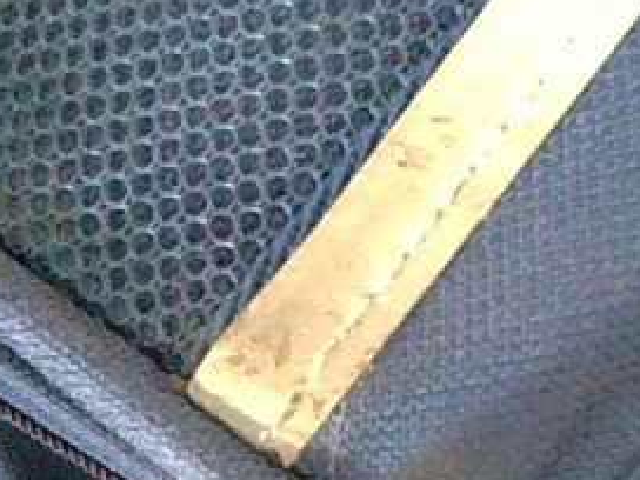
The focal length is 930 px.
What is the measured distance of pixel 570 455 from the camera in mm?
79

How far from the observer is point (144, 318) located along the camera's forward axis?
0.09 meters

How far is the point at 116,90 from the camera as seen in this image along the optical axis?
3.74 inches

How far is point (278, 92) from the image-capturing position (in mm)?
93

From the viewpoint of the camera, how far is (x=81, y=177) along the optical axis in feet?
0.30

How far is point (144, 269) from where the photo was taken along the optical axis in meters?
0.09

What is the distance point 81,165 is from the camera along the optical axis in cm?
9.3
